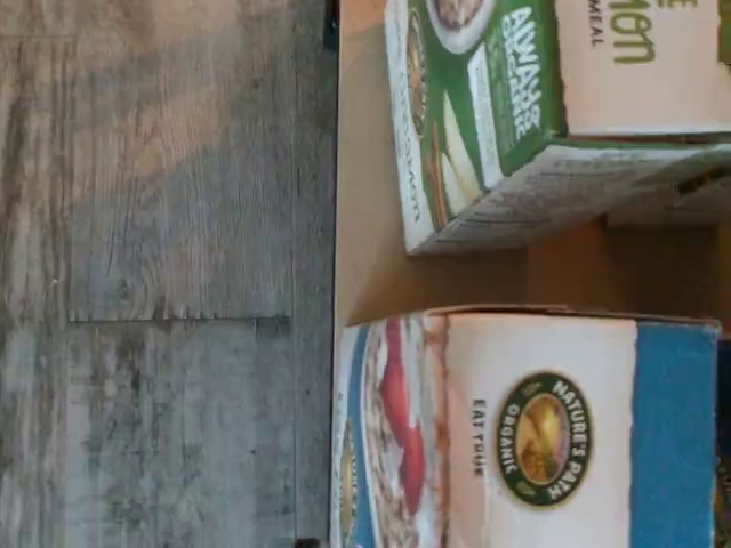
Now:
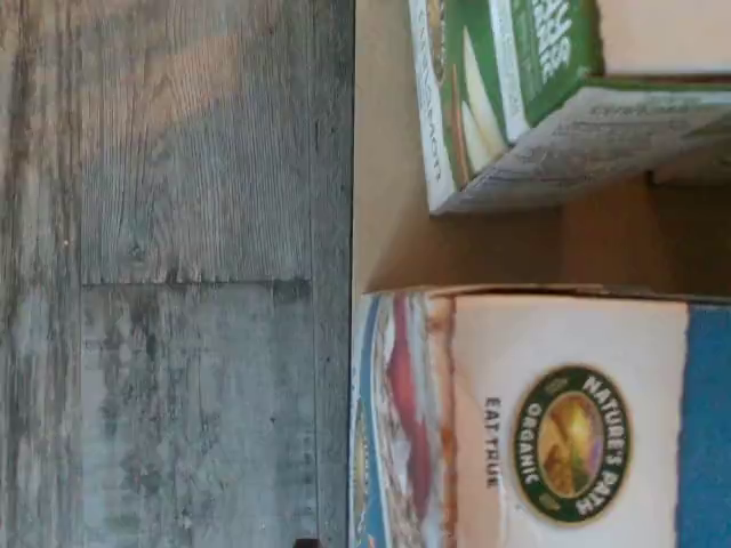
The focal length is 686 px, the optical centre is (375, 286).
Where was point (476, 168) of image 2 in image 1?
[455, 211]
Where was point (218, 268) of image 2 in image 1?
[203, 306]
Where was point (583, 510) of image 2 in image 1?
[553, 495]
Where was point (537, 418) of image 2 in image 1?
[515, 417]
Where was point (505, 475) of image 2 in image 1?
[489, 465]
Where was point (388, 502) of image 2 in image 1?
[379, 509]
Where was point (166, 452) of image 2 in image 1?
[148, 485]
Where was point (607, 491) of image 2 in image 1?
[573, 478]
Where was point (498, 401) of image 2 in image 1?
[483, 402]
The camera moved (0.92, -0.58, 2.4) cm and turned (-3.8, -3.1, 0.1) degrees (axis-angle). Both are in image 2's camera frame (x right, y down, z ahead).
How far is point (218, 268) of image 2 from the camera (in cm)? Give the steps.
In image 1: (203, 306)
Lens distortion: small
Without the rotation = (203, 306) rotated by (3.8, 3.1, -0.1) degrees = (242, 261)
Shift in x = 242 - 218 = 24 px
Pixels from centre = 242 - 375 = -133 px
Depth = (focal length * move right - pixels from centre * move ahead) / shift = (686 * 0.92 - (-133) * 2.4) / 24 = (631.12 - (-319.2)) / 24 = 950.32 / 24 = 39.6 cm
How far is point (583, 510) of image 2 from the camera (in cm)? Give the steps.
In image 1: (553, 495)
Lens distortion: small
Without the rotation = (553, 495) rotated by (3.8, 3.1, -0.1) degrees = (590, 449)
Shift in y = 449 - 510 = -61 px
Pixels from centre = 449 - 286 = 163 px
Depth = (focal length * move down - pixels from centre * move ahead) / shift = (686 * (-0.58) - 163 * 2.4) / (-61) = (-397.88 - 391.2) / (-61) = -789.08 / (-61) = 12.9 cm
